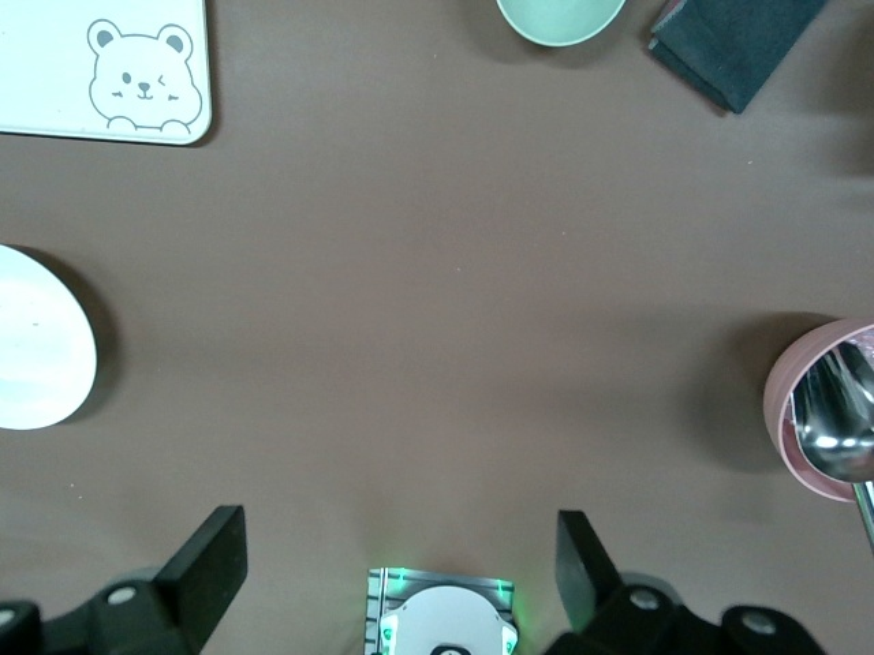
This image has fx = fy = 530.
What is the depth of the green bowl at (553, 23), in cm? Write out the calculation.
True span ≈ 8.8 cm
Edge pixels: (508, 23), (609, 23)
Span in pixels = 609 - 508 = 101 px
Distance = focal length × true span / span in pixels = 530 × 8.8 / 101 = 46.2 cm
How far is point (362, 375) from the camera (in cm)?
61.4
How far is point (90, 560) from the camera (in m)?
0.712
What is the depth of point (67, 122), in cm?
54.2
